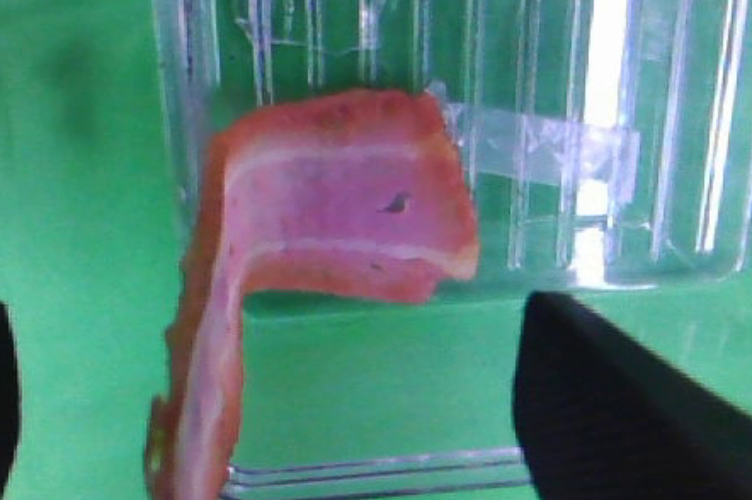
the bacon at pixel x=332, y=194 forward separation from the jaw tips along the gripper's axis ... 6.0 centimetres
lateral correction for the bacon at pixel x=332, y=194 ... Right
